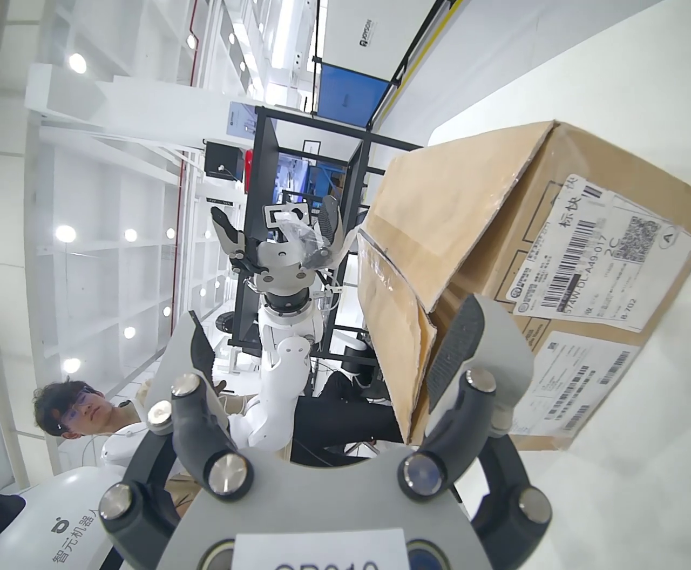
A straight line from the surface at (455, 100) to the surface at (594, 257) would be 179.9 cm long.
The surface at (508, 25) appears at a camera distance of 112.8 cm.
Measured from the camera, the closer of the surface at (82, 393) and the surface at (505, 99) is the surface at (505, 99).
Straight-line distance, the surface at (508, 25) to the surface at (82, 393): 238.4 cm.
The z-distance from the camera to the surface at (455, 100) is 150.2 cm.
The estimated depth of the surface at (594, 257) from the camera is 15.6 cm.
